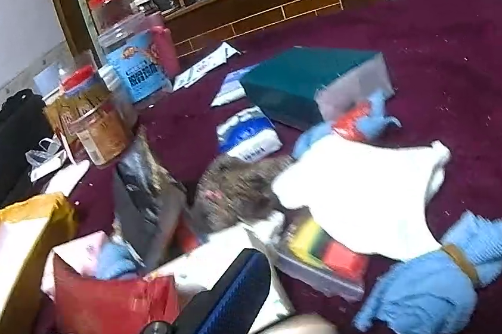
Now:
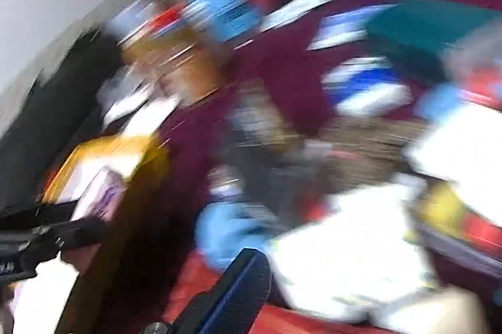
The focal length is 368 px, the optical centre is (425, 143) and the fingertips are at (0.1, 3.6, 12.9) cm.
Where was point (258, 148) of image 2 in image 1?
[137, 192]
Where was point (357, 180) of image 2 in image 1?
[226, 218]
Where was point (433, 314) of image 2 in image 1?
out of view
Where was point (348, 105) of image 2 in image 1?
[229, 152]
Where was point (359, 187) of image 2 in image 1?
[228, 225]
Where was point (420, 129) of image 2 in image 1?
[284, 165]
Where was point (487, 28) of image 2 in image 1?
[355, 67]
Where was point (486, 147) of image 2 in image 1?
[338, 174]
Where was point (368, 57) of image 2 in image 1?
[254, 107]
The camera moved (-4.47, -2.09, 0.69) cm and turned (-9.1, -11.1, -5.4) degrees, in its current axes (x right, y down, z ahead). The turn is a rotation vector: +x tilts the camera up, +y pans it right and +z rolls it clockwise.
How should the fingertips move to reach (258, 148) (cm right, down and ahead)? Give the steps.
Match in image 1: (137, 192)
Lens distortion: too large to triangulate
Estimated depth ~ 21.4 cm
Right of the camera ~ -10.5 cm
Down from the camera ~ 0.3 cm
Offset = (right, down, depth) - fingertips = (-10.5, 0.3, 21.4) - (0.1, 3.6, 12.9) = (-10.6, -3.3, 8.5) cm
Between the fingers? no
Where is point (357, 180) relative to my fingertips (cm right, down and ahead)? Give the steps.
Match in image 1: (226, 218)
Lens distortion: too large to triangulate
Estimated depth ~ 22.4 cm
Right of the camera = (x - centre x) * depth / focal length = (357 - 425) * 22.4 / 368 = -4.1 cm
Down from the camera = (y - centre y) * depth / focal length = (180 - 143) * 22.4 / 368 = 2.3 cm
Offset = (right, down, depth) - fingertips = (-4.1, 2.3, 22.4) - (0.1, 3.6, 12.9) = (-4.2, -1.3, 9.5) cm
Between the fingers? no
